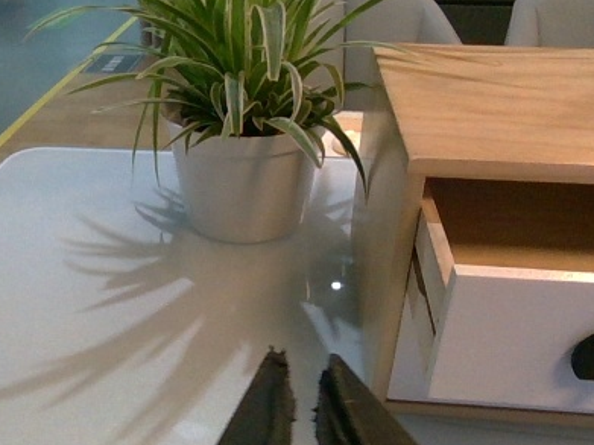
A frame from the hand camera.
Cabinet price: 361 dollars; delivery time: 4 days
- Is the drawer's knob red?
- No, the knob is black.
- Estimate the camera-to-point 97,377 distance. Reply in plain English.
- That's 19 inches.
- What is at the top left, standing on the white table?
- A potted plant
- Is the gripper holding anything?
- No, the gripper is not holding anything.
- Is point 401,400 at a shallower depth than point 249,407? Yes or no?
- No.
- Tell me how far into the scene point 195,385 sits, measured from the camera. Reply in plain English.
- Point 195,385 sits about 19 inches away.
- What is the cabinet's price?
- 361 dollars
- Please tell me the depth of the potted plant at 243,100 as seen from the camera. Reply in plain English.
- Its depth is about 20 inches.
